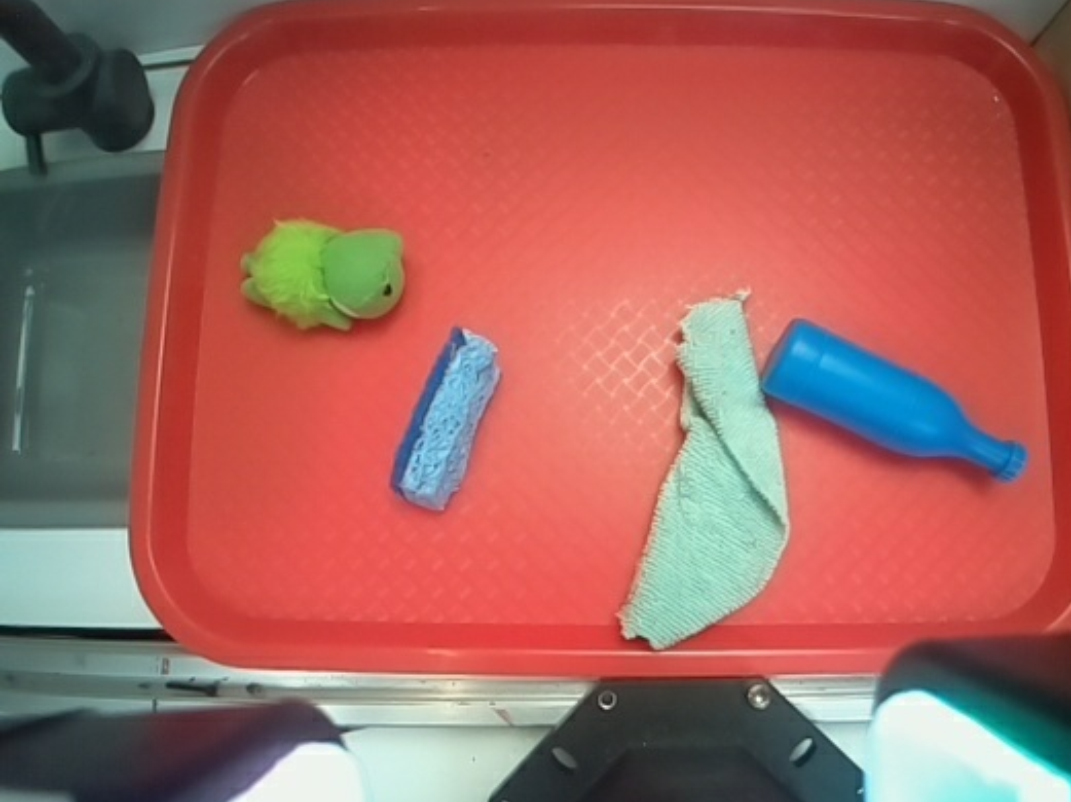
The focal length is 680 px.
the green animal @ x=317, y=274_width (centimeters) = 4
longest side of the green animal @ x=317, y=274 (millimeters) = 64
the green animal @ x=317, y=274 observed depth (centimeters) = 26
